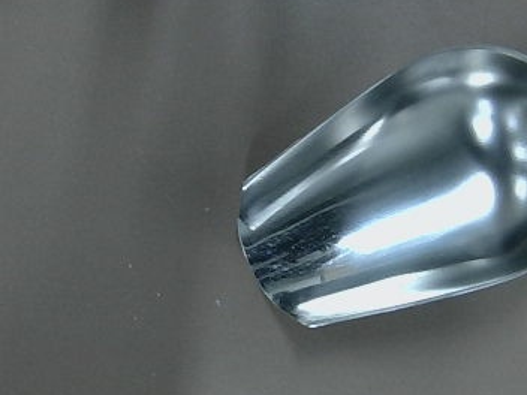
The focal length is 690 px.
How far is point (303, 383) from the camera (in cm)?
31.6
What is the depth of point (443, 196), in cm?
29.8
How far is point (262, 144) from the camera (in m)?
0.322
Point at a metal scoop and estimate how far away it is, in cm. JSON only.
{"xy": [446, 180], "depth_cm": 29.8}
